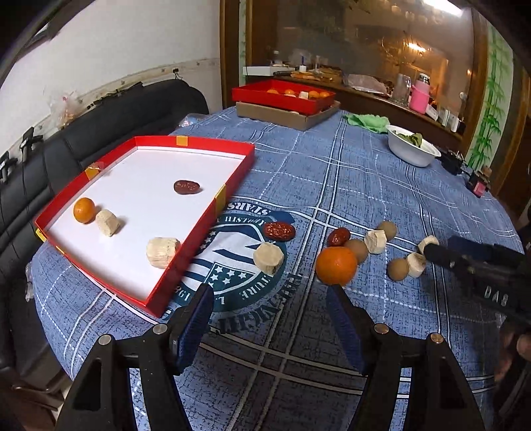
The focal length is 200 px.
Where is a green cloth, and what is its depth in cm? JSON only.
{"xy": [375, 123], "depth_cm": 48.5}
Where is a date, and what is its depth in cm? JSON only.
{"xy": [279, 231], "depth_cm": 19.1}
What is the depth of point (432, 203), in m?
0.26
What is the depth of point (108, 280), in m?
0.15
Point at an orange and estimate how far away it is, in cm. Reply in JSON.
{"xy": [336, 265], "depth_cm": 14.9}
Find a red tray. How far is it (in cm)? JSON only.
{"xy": [253, 93], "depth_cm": 43.3}
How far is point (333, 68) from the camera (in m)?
0.81
